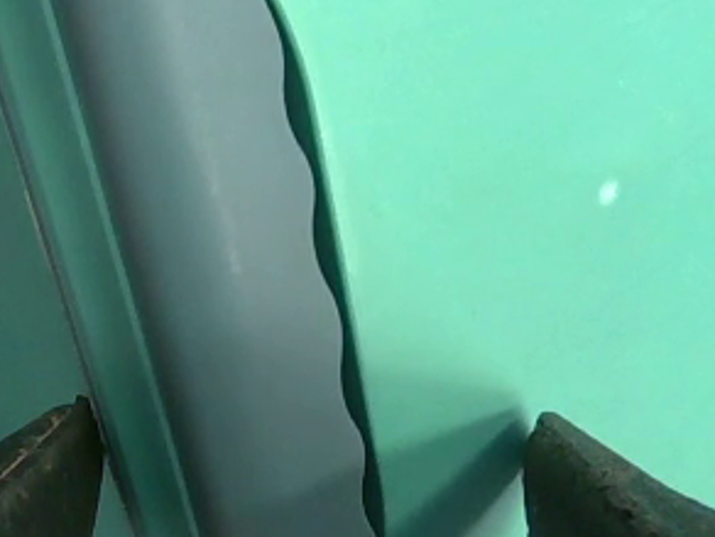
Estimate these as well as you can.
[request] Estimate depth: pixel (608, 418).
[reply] The range from the camera to pixel (608, 418) is 15.9 cm.
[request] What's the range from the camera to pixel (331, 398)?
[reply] The image puts pixel (331, 398) at a depth of 12.3 cm.
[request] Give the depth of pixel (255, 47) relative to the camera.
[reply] The depth of pixel (255, 47) is 10.8 cm.
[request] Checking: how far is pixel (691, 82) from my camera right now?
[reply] The image puts pixel (691, 82) at a depth of 15.8 cm.
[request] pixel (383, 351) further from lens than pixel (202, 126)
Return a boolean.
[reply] True
